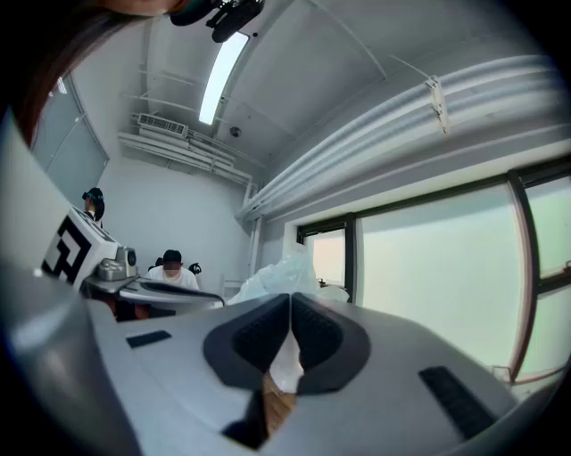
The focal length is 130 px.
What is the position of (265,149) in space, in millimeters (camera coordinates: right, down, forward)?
(-478, -1565, 2475)

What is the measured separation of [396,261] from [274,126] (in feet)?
8.379

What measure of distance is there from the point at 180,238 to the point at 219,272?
94.7 centimetres

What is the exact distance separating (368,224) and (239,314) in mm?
1547

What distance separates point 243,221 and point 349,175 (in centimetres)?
224.0

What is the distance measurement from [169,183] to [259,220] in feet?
6.151

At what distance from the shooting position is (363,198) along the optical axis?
1.101 meters

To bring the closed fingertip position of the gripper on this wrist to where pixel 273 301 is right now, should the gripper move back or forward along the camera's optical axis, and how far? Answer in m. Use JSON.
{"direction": "back", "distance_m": 0.020}

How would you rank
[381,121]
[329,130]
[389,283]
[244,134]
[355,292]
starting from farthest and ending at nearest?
[244,134]
[329,130]
[355,292]
[389,283]
[381,121]

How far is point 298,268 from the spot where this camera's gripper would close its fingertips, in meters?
0.028

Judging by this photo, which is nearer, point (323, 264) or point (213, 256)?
point (323, 264)

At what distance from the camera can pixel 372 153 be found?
83.3 centimetres

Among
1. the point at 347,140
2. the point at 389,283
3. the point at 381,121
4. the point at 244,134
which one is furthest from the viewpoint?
the point at 244,134

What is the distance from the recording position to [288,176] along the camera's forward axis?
1254mm

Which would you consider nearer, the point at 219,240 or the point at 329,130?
the point at 329,130

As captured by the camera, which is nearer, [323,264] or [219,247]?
[323,264]

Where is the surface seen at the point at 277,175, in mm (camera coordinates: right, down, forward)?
(-232, -992, 2482)

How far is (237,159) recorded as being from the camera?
2620 mm

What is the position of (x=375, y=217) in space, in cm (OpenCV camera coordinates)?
(91.2, -9.3, 128.3)

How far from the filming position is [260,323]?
0.065m

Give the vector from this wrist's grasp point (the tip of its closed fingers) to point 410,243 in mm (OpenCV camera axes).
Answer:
(1083, 99, 837)

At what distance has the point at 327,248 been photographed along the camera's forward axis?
1735mm

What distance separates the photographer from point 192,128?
1.918 meters

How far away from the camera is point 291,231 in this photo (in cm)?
210.2

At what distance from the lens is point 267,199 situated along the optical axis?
194.3 cm

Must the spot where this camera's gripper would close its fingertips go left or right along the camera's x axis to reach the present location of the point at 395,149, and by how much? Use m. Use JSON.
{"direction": "right", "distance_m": 0.807}

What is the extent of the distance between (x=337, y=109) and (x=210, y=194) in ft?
8.688
